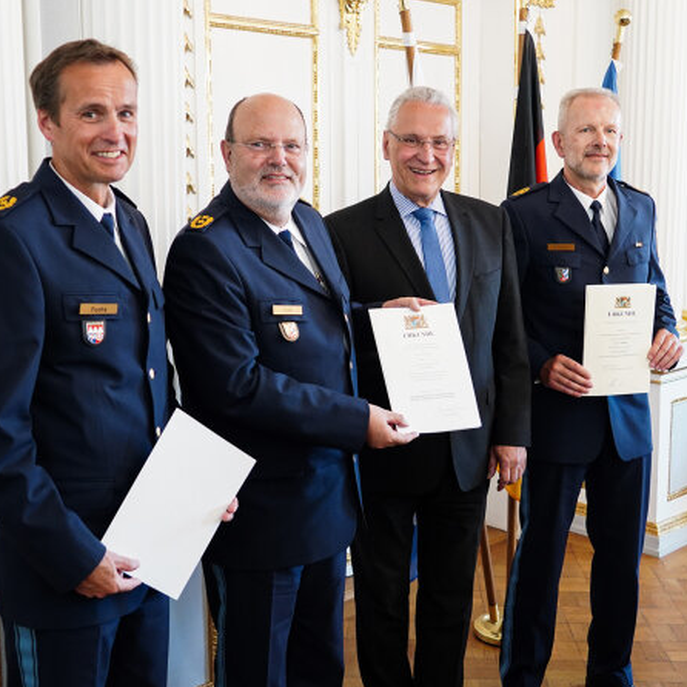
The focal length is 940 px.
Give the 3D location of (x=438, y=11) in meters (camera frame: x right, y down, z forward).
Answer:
(0.43, -1.51, 4.23)

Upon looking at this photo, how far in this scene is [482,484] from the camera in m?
2.42

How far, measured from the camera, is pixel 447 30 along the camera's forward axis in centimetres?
429

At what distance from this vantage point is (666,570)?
157 inches

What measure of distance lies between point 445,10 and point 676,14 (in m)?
1.03

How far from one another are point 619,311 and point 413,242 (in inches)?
25.5

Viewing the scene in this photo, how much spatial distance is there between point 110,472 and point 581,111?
65.5 inches

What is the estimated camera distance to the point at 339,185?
3.89m

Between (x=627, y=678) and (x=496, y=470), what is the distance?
2.96ft

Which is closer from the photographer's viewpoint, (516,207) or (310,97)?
(516,207)

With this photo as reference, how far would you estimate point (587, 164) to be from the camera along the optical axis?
8.63 ft

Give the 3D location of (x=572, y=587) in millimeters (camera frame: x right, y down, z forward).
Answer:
(919, 979, 3817)

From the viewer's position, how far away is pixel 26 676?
1.67m

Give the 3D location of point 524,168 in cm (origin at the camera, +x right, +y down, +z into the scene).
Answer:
(71, -68, 365)

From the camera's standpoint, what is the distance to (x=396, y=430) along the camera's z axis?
80.0 inches

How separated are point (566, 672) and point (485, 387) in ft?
4.20

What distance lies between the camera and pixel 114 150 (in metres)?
1.67

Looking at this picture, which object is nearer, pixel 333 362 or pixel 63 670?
pixel 63 670

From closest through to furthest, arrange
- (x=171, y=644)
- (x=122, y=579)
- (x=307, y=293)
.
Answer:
(x=122, y=579) < (x=307, y=293) < (x=171, y=644)

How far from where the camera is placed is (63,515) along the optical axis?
1.55 m

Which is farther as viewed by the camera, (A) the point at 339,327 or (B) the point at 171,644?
(B) the point at 171,644

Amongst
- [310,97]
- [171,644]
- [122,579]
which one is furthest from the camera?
[310,97]

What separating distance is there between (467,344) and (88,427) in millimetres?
1026
